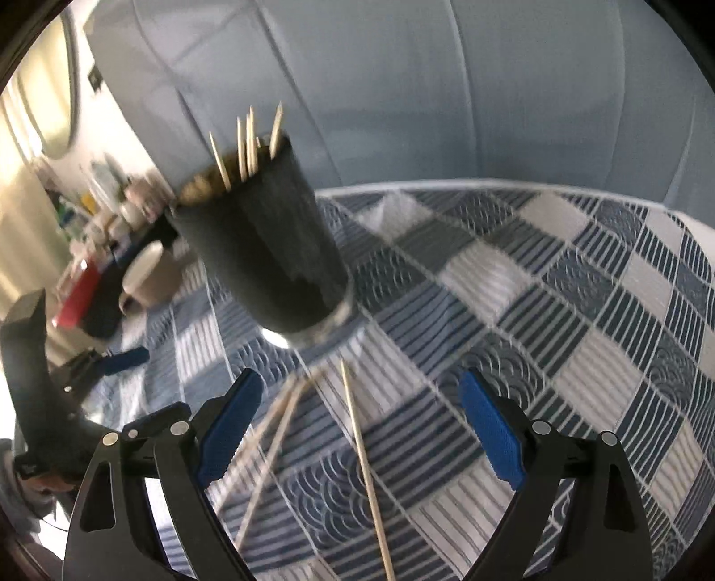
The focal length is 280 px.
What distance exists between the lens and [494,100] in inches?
8.71

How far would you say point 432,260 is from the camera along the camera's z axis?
0.273 m

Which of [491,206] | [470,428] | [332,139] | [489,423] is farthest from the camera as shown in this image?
[332,139]

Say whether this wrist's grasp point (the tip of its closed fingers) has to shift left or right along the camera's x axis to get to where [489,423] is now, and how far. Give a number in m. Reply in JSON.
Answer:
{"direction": "right", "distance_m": 0.045}

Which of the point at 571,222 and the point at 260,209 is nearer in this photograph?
the point at 260,209

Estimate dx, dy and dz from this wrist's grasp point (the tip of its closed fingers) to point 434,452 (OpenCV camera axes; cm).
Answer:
(5.4, 7.4, 3.8)

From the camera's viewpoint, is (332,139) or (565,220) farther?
(332,139)

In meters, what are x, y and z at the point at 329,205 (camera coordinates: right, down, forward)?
(-0.040, -0.134, 0.389)

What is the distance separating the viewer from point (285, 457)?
0.192 m

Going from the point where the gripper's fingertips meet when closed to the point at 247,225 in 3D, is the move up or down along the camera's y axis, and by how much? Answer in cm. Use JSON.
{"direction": "up", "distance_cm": 8.1}

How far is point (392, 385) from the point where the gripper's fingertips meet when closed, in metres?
0.090

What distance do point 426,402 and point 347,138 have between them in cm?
32.2

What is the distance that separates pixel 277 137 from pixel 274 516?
0.945ft

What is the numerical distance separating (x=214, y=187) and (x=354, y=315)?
17.6 centimetres

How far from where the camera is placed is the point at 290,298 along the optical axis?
8.39 inches

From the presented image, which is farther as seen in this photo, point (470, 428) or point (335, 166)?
point (335, 166)

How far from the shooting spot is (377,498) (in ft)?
0.515

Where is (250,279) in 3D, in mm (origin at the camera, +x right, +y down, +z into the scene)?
(-78, -13, 190)

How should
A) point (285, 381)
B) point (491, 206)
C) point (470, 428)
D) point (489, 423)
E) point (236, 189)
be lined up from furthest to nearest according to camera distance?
point (491, 206) → point (285, 381) → point (470, 428) → point (236, 189) → point (489, 423)

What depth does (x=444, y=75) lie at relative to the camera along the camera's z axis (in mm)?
216

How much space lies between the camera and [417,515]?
5.58 inches

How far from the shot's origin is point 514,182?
303 mm

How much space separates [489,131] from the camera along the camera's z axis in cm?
25.6

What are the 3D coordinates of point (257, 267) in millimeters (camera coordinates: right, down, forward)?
(-69, -20, 182)

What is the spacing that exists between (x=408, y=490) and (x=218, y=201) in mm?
225

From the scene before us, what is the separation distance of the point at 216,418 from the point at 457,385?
17.3 centimetres

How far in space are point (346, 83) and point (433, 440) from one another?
1.209 feet
